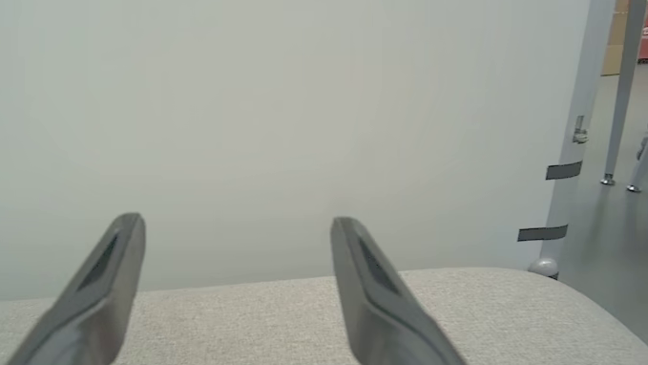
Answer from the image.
### From the camera, how far is the spot at column 449, row 249? Answer in a sentence.
The camera is 71.6 centimeters from the spot at column 449, row 249.

### Can you tell how far the spot at column 53, row 353 is from the camera? Answer in a sentence.
That's 7.2 centimeters.

### Estimate the camera's range to the spot at column 477, row 68. Tell me briefly.
Roughly 61.3 centimeters.

### Distance of the spot at column 504, row 78 relative to the spot at column 477, row 68? Tell me briefly.
Straight line: 3.7 centimeters.

